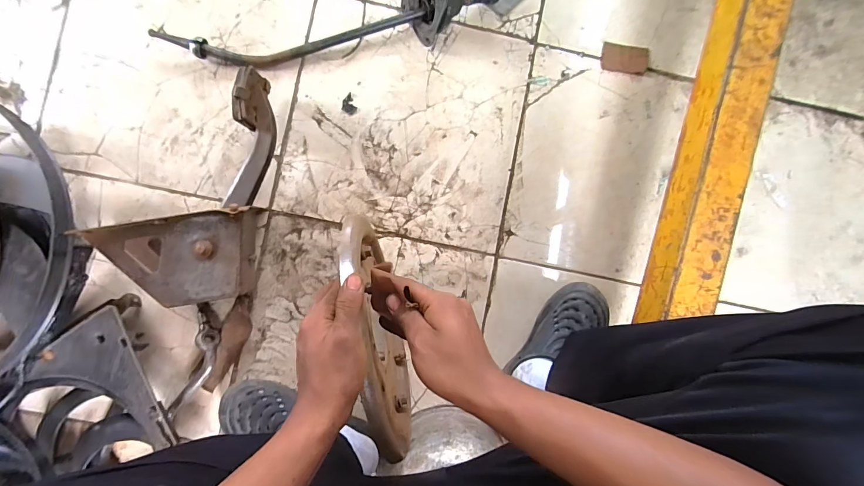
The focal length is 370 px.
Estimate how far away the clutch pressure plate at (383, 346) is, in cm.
50.0
